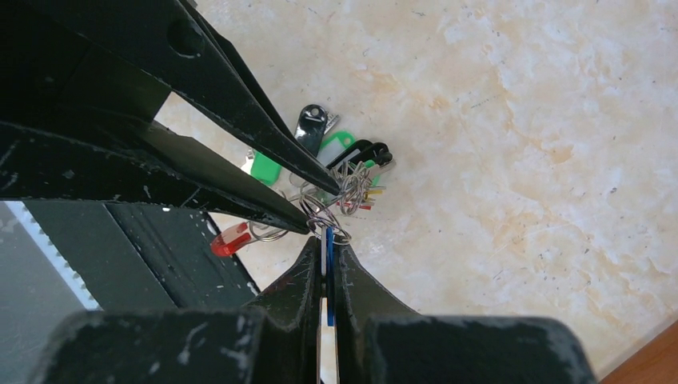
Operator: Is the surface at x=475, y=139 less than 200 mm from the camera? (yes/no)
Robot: no
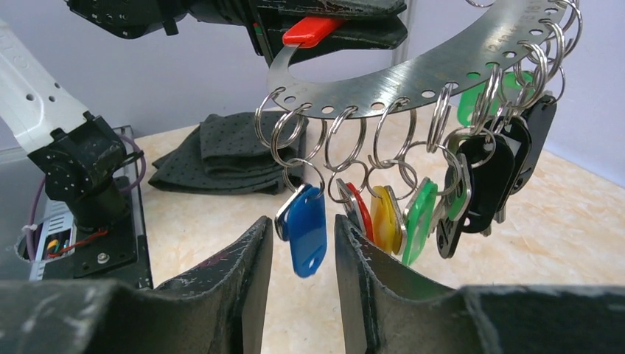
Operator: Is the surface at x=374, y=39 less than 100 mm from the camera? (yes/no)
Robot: no
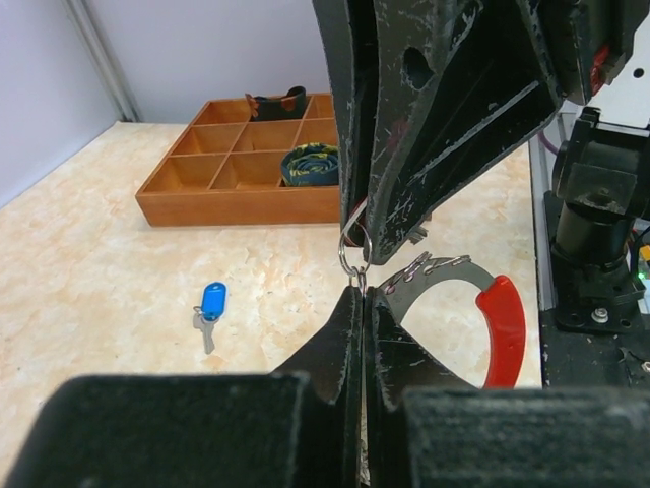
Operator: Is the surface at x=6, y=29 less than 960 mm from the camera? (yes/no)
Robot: yes
